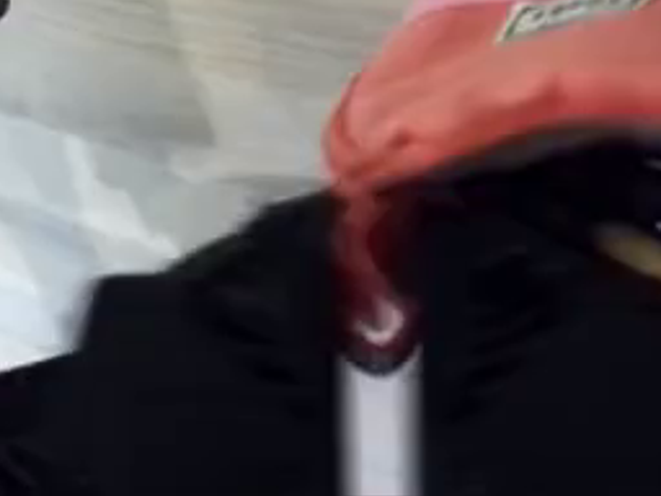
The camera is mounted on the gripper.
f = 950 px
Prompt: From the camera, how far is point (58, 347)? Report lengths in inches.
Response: approximately 18.7 in

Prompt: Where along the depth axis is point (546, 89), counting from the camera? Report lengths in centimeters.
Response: approximately 19.4 cm

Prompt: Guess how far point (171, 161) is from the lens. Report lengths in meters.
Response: approximately 0.363 m

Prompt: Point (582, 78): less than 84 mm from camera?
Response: nope

